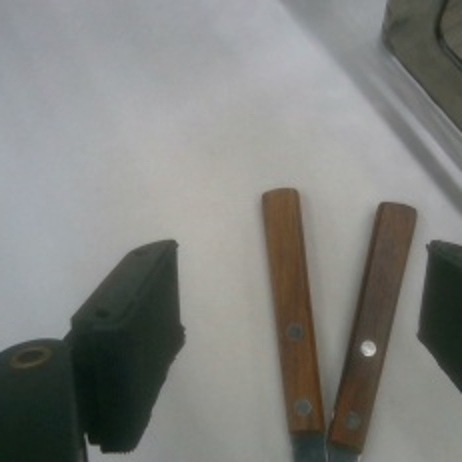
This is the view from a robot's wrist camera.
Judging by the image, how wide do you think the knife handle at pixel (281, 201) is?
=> 0.6 in
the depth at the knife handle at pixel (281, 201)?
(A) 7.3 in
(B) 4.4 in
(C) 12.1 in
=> (A) 7.3 in
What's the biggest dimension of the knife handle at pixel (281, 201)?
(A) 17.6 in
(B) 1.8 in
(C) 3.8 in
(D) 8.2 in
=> (C) 3.8 in
